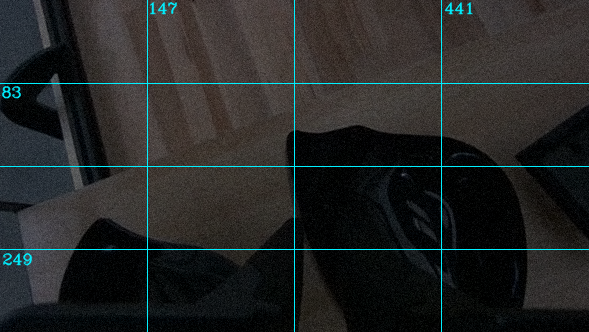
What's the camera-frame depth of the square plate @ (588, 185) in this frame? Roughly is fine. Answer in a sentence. Seen from the camera, the square plate @ (588, 185) lies at a depth of 147 millimeters.
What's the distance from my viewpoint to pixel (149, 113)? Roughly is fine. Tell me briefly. Along the camera's viewing axis, pixel (149, 113) is 372 millimeters out.
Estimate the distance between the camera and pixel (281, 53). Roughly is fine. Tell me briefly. Looking through the camera, pixel (281, 53) is about 364 millimeters away.
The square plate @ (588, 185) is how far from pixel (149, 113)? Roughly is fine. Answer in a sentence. The straight-line distance between pixel (149, 113) and the square plate @ (588, 185) is 368 millimeters.
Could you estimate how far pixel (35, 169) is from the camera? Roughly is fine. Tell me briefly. The depth of pixel (35, 169) is 1388 millimeters.
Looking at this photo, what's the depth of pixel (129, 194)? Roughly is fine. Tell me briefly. The z-distance from the camera to pixel (129, 194) is 199 millimeters.
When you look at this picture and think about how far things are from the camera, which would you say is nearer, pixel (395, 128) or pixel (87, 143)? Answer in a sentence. From the camera's viewpoint, the closer of pixel (395, 128) and pixel (87, 143) is pixel (395, 128).
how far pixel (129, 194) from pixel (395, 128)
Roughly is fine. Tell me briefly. From pixel (129, 194) to pixel (395, 128) it is 155 millimeters.
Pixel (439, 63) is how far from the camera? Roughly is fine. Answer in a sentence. The distance from the camera to pixel (439, 63) comes out to 187 millimeters.
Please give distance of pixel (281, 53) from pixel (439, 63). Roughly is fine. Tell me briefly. The Euclidean distance from pixel (281, 53) to pixel (439, 63) measures 209 millimeters.
